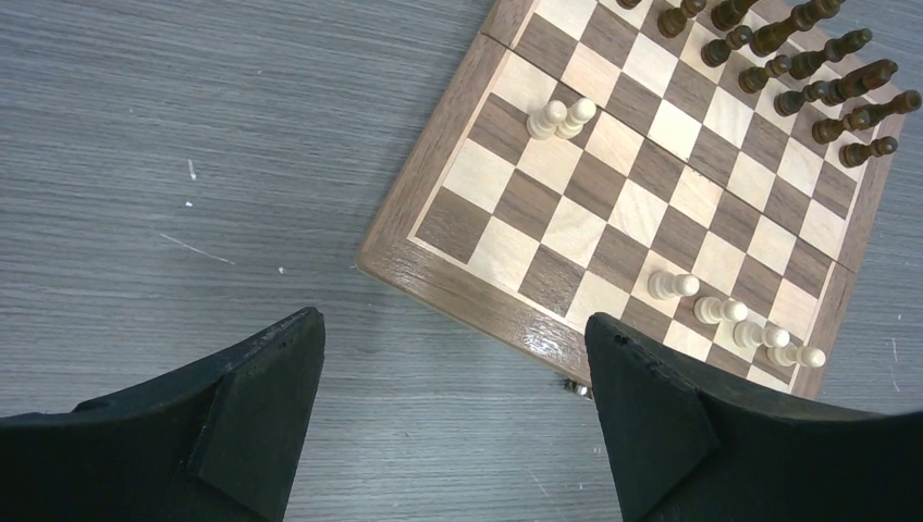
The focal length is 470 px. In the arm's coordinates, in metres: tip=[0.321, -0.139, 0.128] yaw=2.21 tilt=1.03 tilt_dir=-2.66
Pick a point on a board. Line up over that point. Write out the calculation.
Board: pixel (527, 228)
Spot straight below the gripper: (403, 323)
Error right in the picture ~ 0.063 m
Error up in the picture ~ 0.051 m
Picture right, in the arm's axes = (cos(yaw), sin(yaw)) = (cos(2.21), sin(2.21)) = (-0.597, 0.803)
Picture up, in the arm's axes = (-sin(yaw), cos(yaw)) = (-0.803, -0.597)
Move = error right * picture right + error up * picture up = 0.063 * (-0.597, 0.803) + 0.051 * (-0.803, -0.597) = (-0.079, 0.020) m
Target = tip + move = (0.321, -0.139) + (-0.079, 0.020) = (0.242, -0.119) m
Distance to move = sqrt((-0.079)**2 + 0.020**2) = 0.081 m
Already lined up (within 0.02 m)? 0.081 >= 0.02, so no
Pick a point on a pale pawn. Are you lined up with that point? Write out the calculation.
Pale pawn: pixel (546, 119)
Spot straight below the gripper: (403, 323)
Error right in the picture ~ 0.064 m
Error up in the picture ~ 0.102 m
Picture right, in the arm's axes = (cos(yaw), sin(yaw)) = (cos(2.21), sin(2.21)) = (-0.597, 0.803)
Picture up, in the arm's axes = (-sin(yaw), cos(yaw)) = (-0.803, -0.597)
Move = error right * picture right + error up * picture up = 0.064 * (-0.597, 0.803) + 0.102 * (-0.803, -0.597) = (-0.120, -0.010) m
Target = tip + move = (0.321, -0.139) + (-0.120, -0.010) = (0.201, -0.149) m
Distance to move = sqrt((-0.120)**2 + (-0.010)**2) = 0.120 m
Lined up (within 0.02 m)? 0.120 >= 0.02, so no
